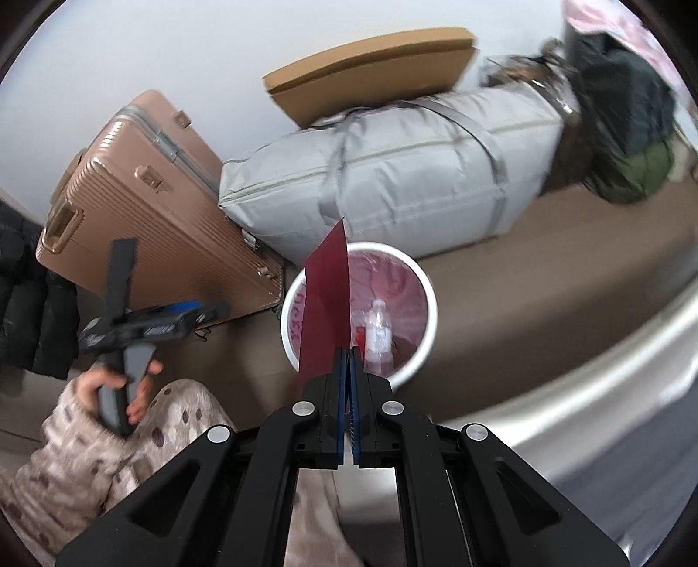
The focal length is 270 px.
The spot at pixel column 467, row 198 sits 17in from the camera.
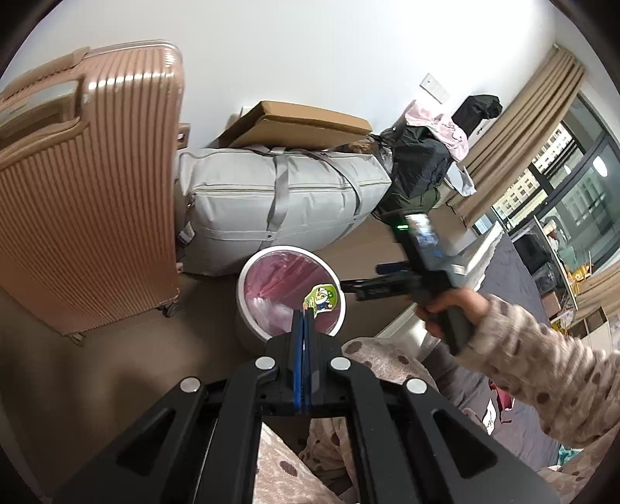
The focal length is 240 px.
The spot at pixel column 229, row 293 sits 30in from the camera.
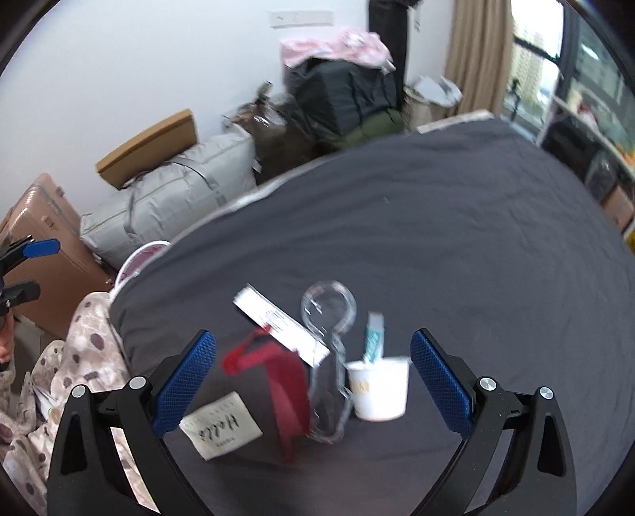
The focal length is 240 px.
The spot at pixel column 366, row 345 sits 11in from the camera.
